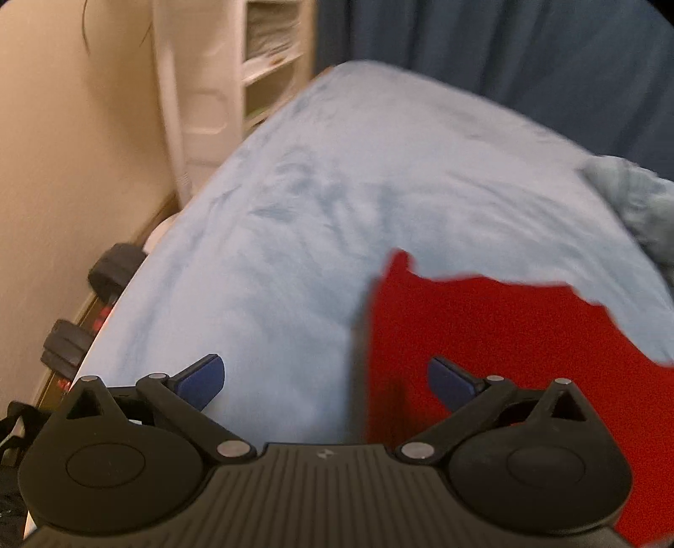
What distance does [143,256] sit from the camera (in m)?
0.620

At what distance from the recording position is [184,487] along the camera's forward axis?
4.5 cm

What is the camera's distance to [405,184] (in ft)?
1.357

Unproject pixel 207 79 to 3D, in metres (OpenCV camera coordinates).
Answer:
(-0.317, -0.517, 0.625)

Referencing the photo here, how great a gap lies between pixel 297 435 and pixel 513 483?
0.174 m

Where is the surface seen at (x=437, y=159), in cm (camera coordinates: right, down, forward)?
(18.4, -21.4, 48.9)

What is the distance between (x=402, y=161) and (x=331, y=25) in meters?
0.821

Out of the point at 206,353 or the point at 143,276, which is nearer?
the point at 206,353

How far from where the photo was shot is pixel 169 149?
2.007ft

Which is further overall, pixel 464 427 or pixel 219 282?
pixel 219 282

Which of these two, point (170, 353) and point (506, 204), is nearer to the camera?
point (170, 353)

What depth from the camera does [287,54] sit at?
822 mm

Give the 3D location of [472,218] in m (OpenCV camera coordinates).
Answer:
(0.192, -0.089, 0.391)

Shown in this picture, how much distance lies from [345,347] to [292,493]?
7.75 inches

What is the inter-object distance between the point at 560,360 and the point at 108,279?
79.5 centimetres

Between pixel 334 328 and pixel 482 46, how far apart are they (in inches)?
44.58

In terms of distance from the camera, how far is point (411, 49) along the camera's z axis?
2.816 ft

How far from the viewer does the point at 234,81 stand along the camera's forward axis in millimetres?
629

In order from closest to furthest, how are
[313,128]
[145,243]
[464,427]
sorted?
[464,427]
[313,128]
[145,243]

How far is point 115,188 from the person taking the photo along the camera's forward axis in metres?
0.633

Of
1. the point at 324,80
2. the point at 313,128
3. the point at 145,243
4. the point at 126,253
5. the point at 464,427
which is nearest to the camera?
the point at 464,427

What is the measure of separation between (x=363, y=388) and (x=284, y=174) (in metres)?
0.281

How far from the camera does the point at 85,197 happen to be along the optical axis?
0.535m
